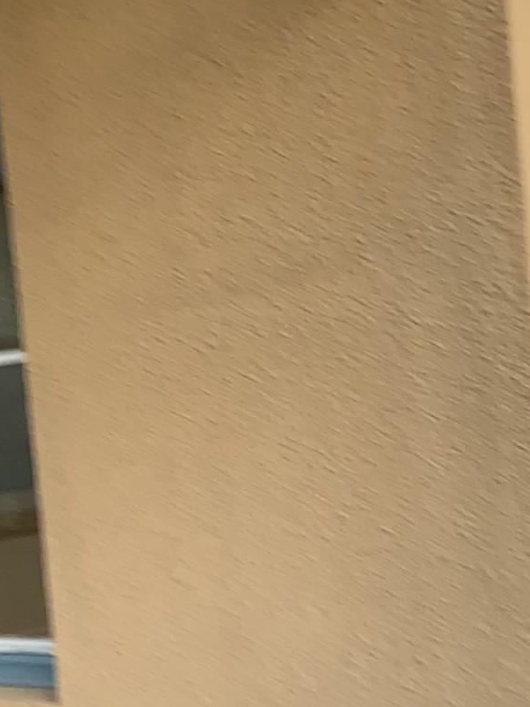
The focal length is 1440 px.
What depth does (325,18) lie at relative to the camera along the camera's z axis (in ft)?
9.11

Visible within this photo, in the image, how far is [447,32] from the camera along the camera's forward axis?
2.60m

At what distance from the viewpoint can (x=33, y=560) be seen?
3.61 m

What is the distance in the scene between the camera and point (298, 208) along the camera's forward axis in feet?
9.29

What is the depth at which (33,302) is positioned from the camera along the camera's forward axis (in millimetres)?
3368

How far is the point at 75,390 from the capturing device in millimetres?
3288

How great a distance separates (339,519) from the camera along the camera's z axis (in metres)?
2.80

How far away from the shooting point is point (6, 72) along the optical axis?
11.1ft

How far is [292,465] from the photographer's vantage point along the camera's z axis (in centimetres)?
287
